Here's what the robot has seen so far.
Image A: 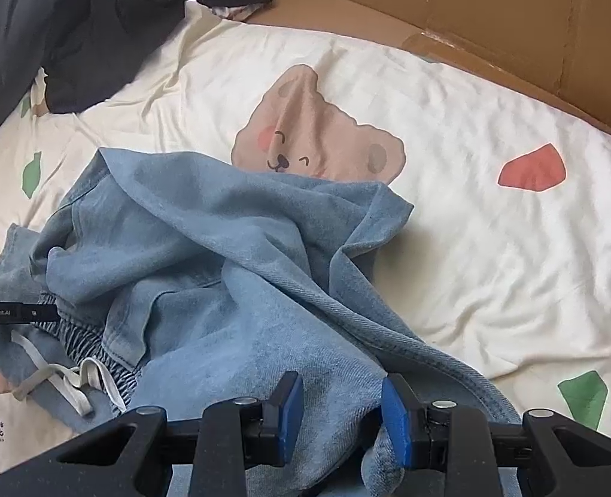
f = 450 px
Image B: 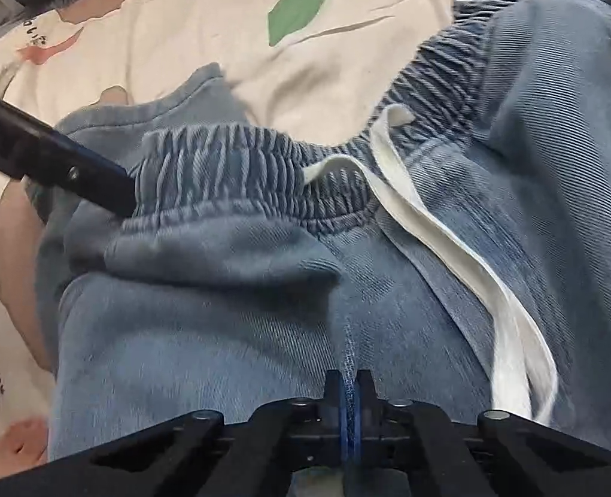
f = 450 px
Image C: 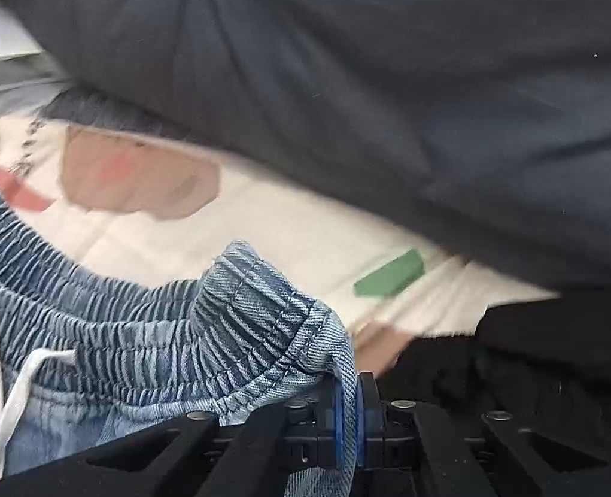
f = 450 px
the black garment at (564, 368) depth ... 21.3 cm
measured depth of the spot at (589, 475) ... 5.4 cm
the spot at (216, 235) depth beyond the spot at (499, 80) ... 13.3 cm
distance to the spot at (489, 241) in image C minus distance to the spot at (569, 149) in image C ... 6.8 cm
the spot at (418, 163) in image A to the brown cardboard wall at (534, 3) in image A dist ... 24.1 cm
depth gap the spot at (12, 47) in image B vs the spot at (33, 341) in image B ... 14.7 cm
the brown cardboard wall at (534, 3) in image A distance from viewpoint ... 39.8 cm
